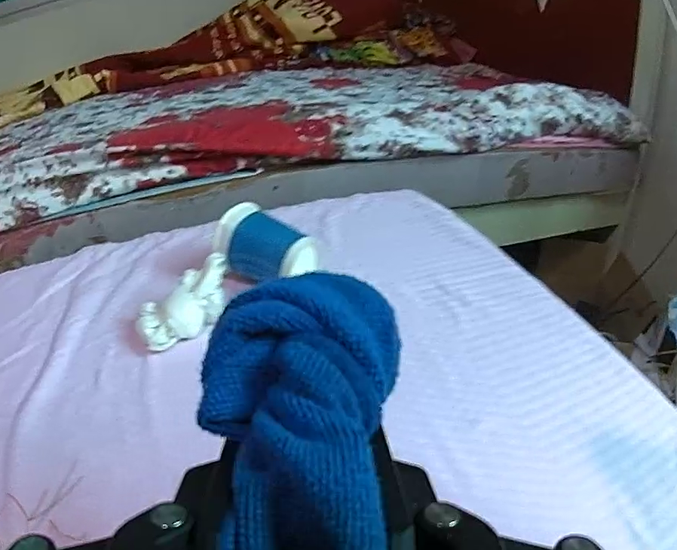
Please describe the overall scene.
A black gripper holds a bunched blue knit fabric above a surface covered with pale pink cloth. A small white figurine and a blue cylindrical object with white ends rest on that surface. Behind them is a bed-like platform covered with red, white and patterned fabrics.
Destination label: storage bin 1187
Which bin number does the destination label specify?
The destination label specifies storage bin 1187.
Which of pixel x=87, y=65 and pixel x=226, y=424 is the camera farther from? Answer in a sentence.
I'd go with pixel x=87, y=65.
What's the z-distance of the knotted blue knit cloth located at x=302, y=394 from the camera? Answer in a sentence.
The camera is 91 mm from the knotted blue knit cloth located at x=302, y=394.
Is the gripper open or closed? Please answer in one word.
Closed
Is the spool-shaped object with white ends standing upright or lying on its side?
Lying on its side
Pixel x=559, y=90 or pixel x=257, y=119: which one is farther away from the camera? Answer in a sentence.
Pixel x=559, y=90 is farther.
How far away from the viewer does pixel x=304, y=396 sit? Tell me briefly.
Estimated at 90 mm.
